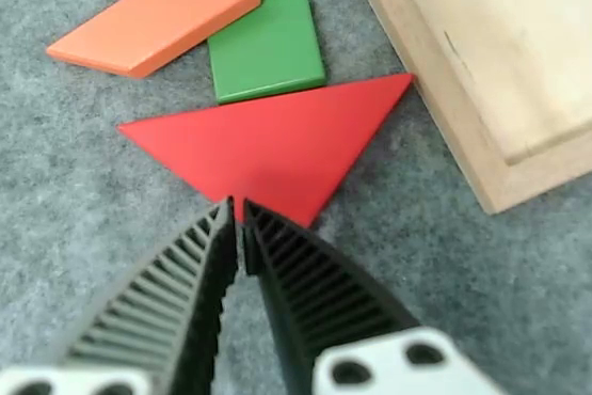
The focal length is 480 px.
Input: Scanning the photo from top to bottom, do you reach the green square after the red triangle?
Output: No.
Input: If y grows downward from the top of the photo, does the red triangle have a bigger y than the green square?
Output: Yes.
